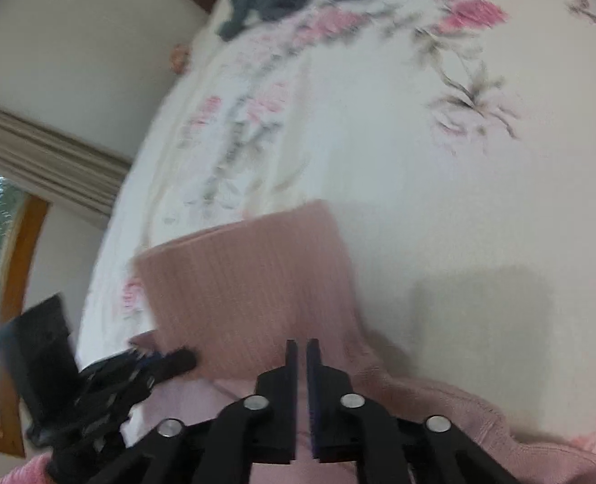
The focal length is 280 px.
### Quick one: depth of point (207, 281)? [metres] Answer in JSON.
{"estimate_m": 0.185}

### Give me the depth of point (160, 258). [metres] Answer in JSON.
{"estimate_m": 0.177}

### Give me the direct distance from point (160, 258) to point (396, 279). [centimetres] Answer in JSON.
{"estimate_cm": 16.6}

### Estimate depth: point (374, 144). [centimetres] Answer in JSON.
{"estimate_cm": 23.9}

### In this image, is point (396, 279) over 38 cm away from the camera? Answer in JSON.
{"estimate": false}

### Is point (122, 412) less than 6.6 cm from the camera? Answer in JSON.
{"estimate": false}

